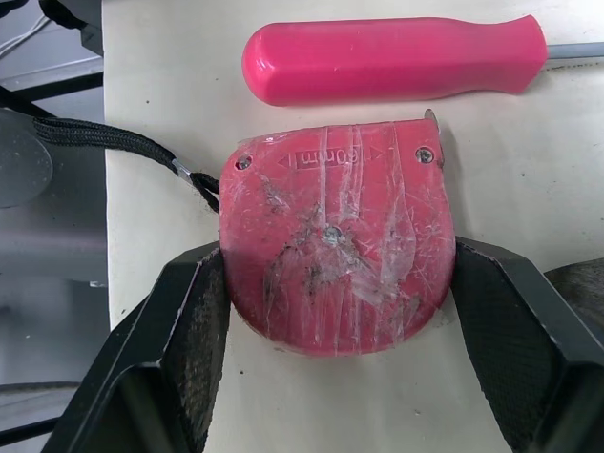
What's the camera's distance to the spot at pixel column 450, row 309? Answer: roughly 9.6 cm
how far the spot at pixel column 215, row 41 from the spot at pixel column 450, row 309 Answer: roughly 11.5 cm
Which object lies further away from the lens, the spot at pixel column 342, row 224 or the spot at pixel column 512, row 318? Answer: the spot at pixel column 342, row 224
